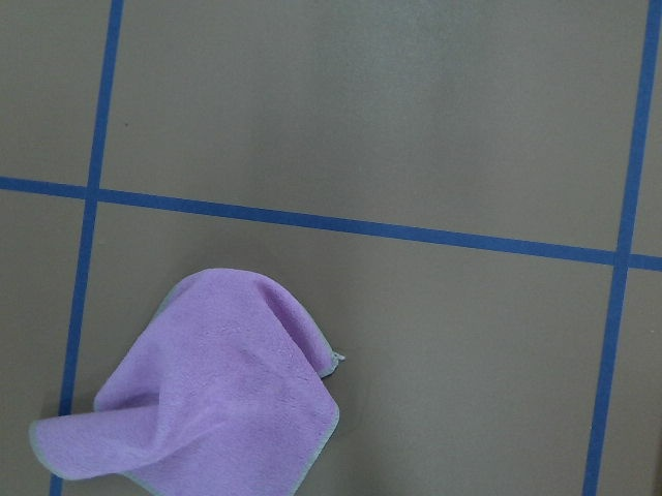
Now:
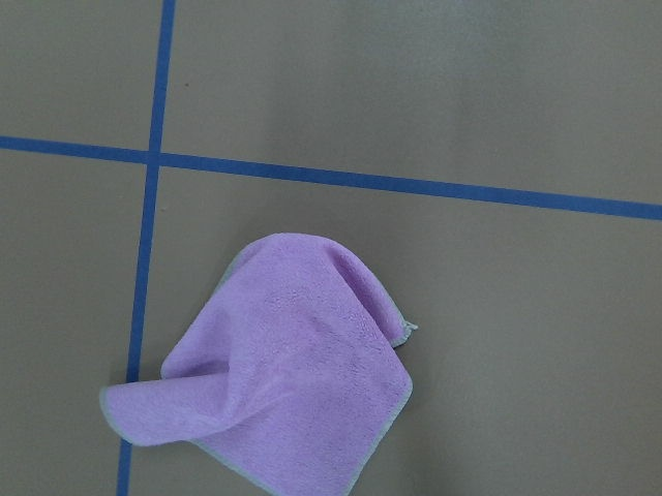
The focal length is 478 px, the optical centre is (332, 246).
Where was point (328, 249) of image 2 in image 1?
[259, 284]
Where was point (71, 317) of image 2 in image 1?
[4, 350]
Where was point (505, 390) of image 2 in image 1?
[426, 416]
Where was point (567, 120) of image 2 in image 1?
[478, 167]
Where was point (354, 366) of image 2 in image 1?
[283, 396]
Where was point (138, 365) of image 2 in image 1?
[71, 398]
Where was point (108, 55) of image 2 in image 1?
[49, 93]
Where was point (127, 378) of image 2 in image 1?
[60, 411]
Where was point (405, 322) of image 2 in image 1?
[333, 353]
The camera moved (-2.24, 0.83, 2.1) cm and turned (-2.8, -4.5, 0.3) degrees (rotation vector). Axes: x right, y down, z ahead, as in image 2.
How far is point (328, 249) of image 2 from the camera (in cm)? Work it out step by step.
Same point in image 1: (259, 284)
Lens distortion: small
Corrected for the turn = (259, 284) rotated by (2.8, 4.5, -0.3) degrees = (297, 261)
Parallax in x = 297 − 328 = -31 px
Pixels from centre = 297 − 332 = -35 px
Depth = (focal length × move right − pixels from centre × move ahead) ÷ parallax = (478 × (-2.24) − (-35) × 2.1) ÷ (-31) = (-1070.72 − (-73.5)) ÷ (-31) = -997.22 ÷ (-31) = 32.2 cm
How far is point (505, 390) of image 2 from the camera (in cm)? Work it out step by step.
Same point in image 1: (426, 416)
Lens distortion: small
Corrected for the turn = (426, 416) rotated by (2.8, 4.5, -0.3) degrees = (465, 392)
Parallax in x = 465 − 505 = -40 px
Pixels from centre = 465 − 332 = 133 px
Depth = (focal length × move right − pixels from centre × move ahead) ÷ parallax = (478 × (-2.24) − 133 × 2.1) ÷ (-40) = (-1070.72 − 279.3) ÷ (-40) = -1350.02 ÷ (-40) = 33.8 cm
